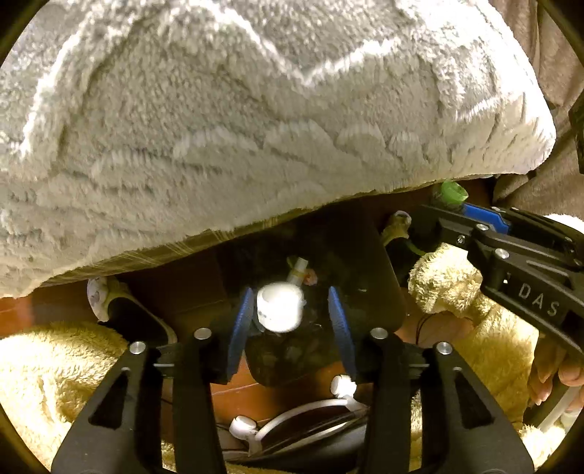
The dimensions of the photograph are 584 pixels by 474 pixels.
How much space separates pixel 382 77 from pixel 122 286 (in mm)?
482

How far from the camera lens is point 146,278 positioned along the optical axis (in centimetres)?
38.1

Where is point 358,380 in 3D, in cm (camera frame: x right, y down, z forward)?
(2.2, 5.0, 6.2)

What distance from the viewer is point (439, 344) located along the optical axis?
0.204ft

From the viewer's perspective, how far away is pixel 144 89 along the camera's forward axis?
40 mm

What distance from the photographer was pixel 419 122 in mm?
88

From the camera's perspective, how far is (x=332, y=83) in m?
0.061

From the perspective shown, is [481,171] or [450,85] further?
[481,171]

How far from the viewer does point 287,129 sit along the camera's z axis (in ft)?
0.245

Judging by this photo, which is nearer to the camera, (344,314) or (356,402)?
(344,314)

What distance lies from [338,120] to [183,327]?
0.440m

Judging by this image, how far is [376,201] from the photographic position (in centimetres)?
54.5

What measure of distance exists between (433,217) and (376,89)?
78 mm

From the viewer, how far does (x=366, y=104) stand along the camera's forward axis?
73 millimetres

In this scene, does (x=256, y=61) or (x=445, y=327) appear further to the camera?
(x=445, y=327)

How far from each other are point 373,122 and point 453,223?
0.067 metres

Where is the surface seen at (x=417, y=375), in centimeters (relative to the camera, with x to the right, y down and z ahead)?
(4.2, 4.7, 5.6)

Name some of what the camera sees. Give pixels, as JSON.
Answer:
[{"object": "white-capped bottle", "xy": [279, 306]}]
